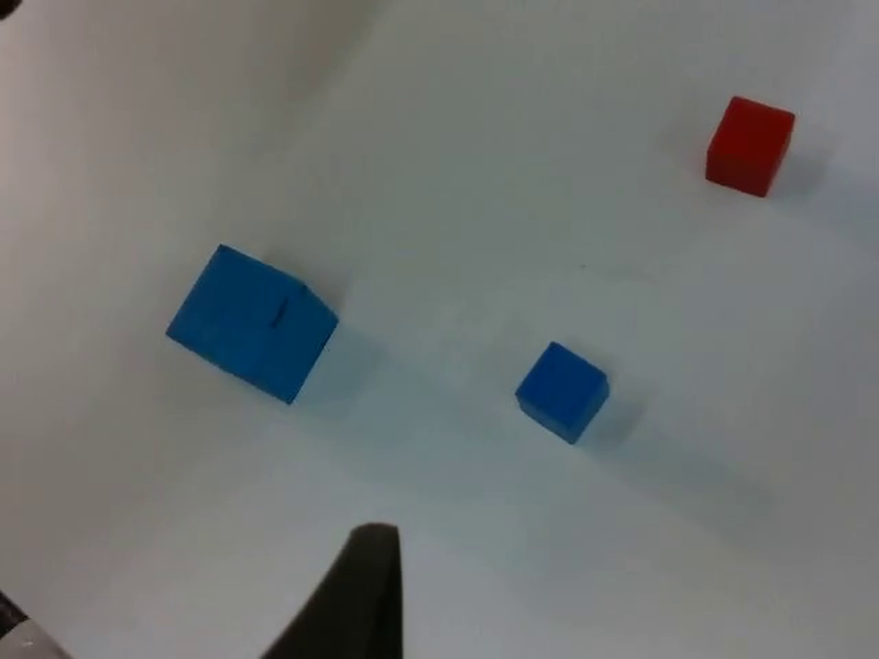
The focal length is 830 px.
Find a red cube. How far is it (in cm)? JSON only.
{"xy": [749, 143], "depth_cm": 37.6}
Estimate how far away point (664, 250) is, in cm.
39.7
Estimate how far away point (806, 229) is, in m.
0.386
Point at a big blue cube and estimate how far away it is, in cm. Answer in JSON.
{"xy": [254, 321], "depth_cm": 36.9}
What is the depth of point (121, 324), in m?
0.446
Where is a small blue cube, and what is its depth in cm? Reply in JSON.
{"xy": [562, 390], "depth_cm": 35.4}
